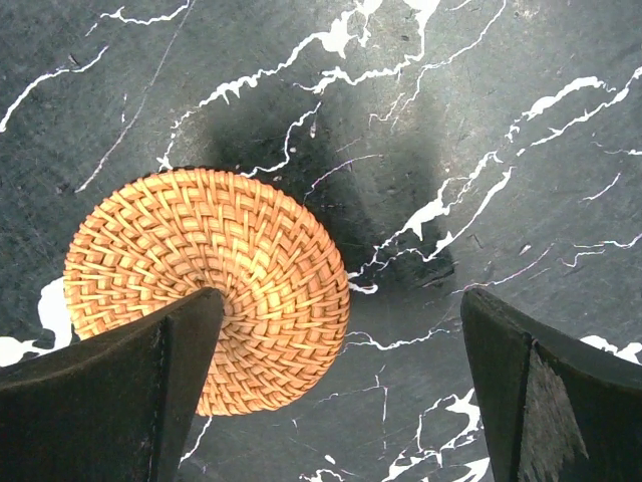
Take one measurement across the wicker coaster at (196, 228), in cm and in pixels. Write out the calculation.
Actual span ≈ 9.5 cm
Opposite edges: (95, 209), (331, 362)
Apparent span = √((331 − 95)² + (362 − 209)²) = 281 px
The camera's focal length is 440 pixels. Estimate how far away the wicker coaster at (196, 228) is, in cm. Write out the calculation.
Depth = focal length × actual span ÷ apparent span = 440 × 9.5 ÷ 281 = 14.9 cm
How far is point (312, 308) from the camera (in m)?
0.155
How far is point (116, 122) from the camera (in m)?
0.137
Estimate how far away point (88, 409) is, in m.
0.077
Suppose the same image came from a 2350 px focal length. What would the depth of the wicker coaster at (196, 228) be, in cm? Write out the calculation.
Depth = focal length × actual span ÷ apparent span = 2350 × 9.5 ÷ 281 = 79.4 cm
